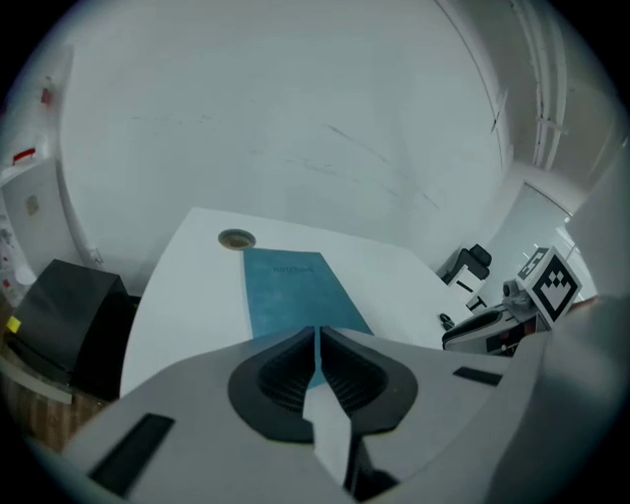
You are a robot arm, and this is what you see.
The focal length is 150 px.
Of the teal notebook at <291, 291> and the round grommet at <236, 239>, the more remote from the camera is the round grommet.
Measured in 3D, the distance from the teal notebook at <291, 291> to the round grommet at <236, 239> is 14.5 cm.
The distance of the surface at <414, 272> from the surface at <412, 126> is about 64.8 cm.
When the surface at <307, 233> and the surface at <434, 231> are compared by camera distance, the farther is the surface at <434, 231>.
The 3D distance between the surface at <441, 270> and the surface at <344, 301> comes to 215.9 cm.
Between the surface at <218, 312> and the surface at <307, 233>, the distance is 28.6 cm.
The picture puts the surface at <441, 270> at a depth of 164.2 cm.
The z-distance from the camera to the surface at <412, 126> is 49.7 cm.
